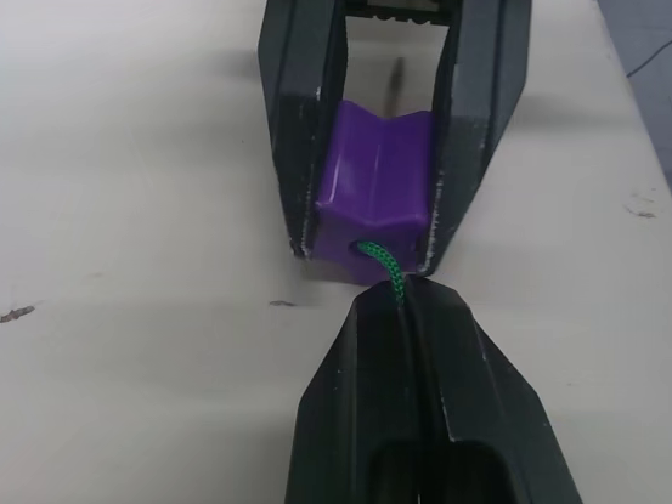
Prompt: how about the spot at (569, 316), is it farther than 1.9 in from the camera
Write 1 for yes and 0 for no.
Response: 1

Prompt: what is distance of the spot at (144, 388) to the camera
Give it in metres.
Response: Approximately 0.105 m

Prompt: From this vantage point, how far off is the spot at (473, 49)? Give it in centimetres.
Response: Approximately 8.9 cm

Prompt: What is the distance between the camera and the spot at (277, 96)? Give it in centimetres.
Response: Approximately 8.9 cm

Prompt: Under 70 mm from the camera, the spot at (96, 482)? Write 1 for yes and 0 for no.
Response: 0

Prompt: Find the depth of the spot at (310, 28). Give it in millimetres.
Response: Approximately 92 mm

